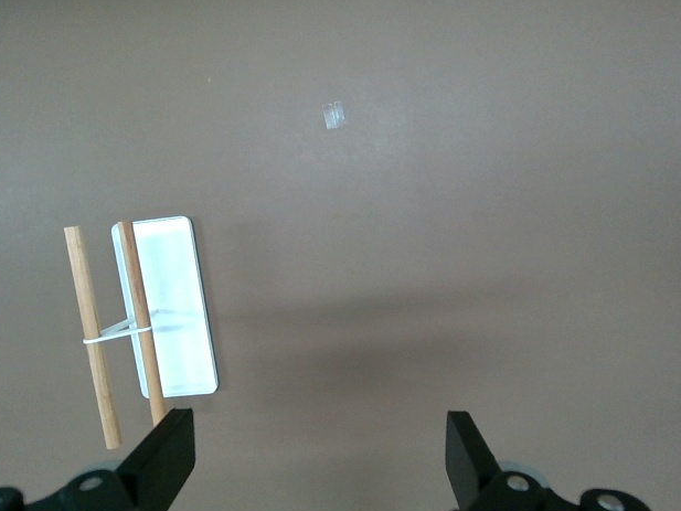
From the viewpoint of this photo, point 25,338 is 59.4 cm away.
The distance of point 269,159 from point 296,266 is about 13.8 cm.
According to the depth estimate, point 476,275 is 53.1 cm from the camera.
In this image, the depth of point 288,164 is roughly 53.4 cm.
